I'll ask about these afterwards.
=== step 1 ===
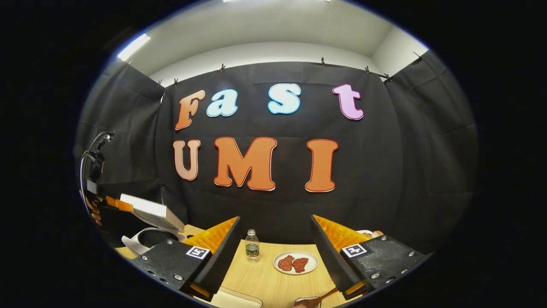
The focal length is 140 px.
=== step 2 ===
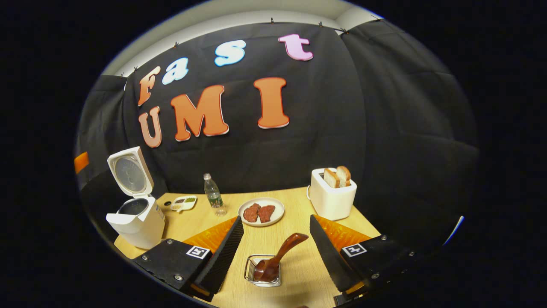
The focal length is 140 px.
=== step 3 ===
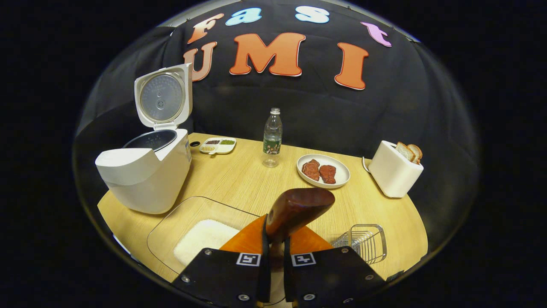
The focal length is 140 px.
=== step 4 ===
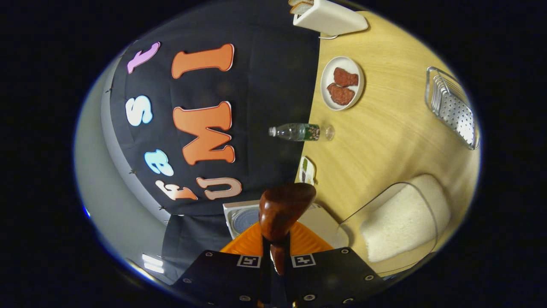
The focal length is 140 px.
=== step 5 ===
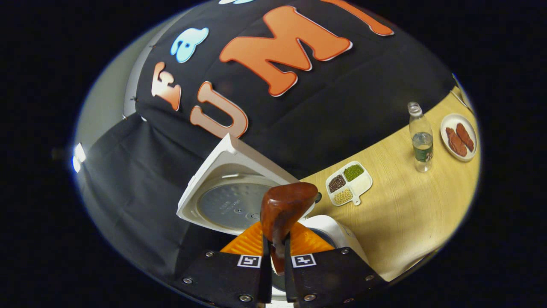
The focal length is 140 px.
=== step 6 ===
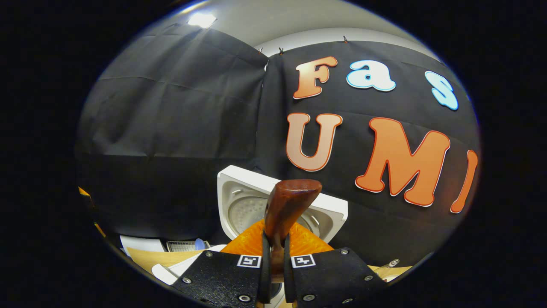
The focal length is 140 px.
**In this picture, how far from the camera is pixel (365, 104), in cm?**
42.2cm

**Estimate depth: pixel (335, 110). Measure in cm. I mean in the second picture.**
64.5cm

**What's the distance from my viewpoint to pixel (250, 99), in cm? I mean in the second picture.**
62.4cm

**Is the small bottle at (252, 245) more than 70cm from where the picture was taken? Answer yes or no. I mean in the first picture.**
no

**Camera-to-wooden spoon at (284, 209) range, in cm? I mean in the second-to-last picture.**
7.5cm

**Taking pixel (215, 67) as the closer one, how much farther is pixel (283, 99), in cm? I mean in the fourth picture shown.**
15.6cm

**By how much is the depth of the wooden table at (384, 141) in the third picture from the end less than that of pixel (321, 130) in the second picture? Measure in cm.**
44.1cm

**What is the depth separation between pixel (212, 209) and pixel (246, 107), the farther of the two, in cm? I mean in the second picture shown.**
10.6cm

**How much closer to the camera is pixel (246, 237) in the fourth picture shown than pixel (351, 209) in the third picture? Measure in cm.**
22.6cm

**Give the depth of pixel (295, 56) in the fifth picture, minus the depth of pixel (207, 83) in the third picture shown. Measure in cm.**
-27.9cm

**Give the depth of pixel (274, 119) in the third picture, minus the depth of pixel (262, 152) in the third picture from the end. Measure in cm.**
-31.9cm

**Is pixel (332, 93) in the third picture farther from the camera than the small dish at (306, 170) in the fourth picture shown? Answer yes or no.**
no

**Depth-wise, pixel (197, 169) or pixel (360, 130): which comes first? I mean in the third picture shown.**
pixel (197, 169)

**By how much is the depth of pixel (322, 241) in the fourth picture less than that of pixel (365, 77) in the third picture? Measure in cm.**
34.1cm

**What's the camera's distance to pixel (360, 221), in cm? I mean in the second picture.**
39.7cm

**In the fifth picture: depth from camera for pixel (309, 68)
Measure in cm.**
33.3cm

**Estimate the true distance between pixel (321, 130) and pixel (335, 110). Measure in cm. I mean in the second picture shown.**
15.4cm

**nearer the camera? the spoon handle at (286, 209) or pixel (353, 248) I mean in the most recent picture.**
the spoon handle at (286, 209)

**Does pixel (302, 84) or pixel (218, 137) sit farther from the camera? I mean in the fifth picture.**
pixel (218, 137)

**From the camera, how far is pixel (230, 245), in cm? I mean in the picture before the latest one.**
8.1cm

